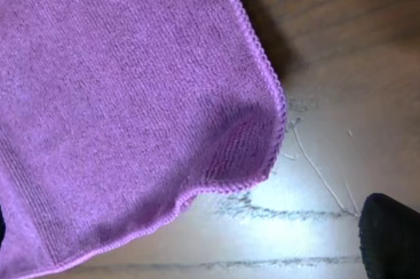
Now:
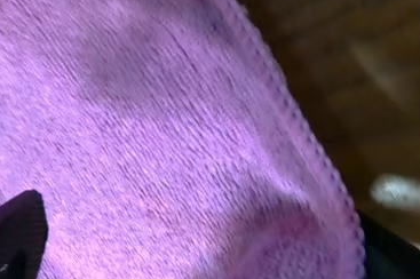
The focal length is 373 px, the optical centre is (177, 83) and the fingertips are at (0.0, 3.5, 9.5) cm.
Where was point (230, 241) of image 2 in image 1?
[202, 145]
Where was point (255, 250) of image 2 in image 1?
[215, 146]
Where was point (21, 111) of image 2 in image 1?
[53, 56]
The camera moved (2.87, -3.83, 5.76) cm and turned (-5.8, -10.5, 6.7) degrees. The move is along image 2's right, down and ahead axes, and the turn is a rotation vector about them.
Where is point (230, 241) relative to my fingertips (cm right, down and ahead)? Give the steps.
In image 1: (202, 145)
Lens distortion: small
Corrected for the turn = (202, 145) rotated by (5.8, 10.5, -6.7) degrees = (277, 101)
Shift in y = 101 - 241 = -140 px
Pixels from centre = 101 - 83 = 18 px
Depth = (focal length · move down - pixels from centre · move ahead) / shift = (373 · (-3.83) - 18 · 5.76) / (-140) = (-1428.59 - 103.68) / (-140) = -1532.27 / (-140) = 10.9 cm
Right of the camera = (x - centre x) · depth / focal length = (230 - 177) · 10.9 / 373 = 1.5 cm
Down from the camera = (y - centre y) · depth / focal length = (241 - 83) · 10.9 / 373 = 4.6 cm
Offset = (right, down, depth) - fingertips = (1.5, 4.6, 10.9) - (0.0, 3.5, 9.5) = (1.5, 1.1, 1.4) cm
Between the fingers? maybe
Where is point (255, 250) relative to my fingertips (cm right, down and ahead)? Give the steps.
In image 1: (215, 146)
Lens distortion: small
Corrected for the turn = (215, 146) rotated by (5.8, 10.5, -6.7) degrees = (290, 100)
Shift in y = 100 - 250 = -150 px
Pixels from centre = 100 - 83 = 17 px
Depth = (focal length · move down - pixels from centre · move ahead) / shift = (373 · (-3.83) - 17 · 5.76) / (-150) = (-1428.59 - 97.92) / (-150) = -1526.51 / (-150) = 10.2 cm
Right of the camera = (x - centre x) · depth / focal length = (255 - 177) · 10.2 / 373 = 2.1 cm
Down from the camera = (y - centre y) · depth / focal length = (250 - 83) · 10.2 / 373 = 4.6 cm
Offset = (right, down, depth) - fingertips = (2.1, 4.6, 10.2) - (0.0, 3.5, 9.5) = (2.1, 1.1, 0.7) cm
Between the fingers? maybe
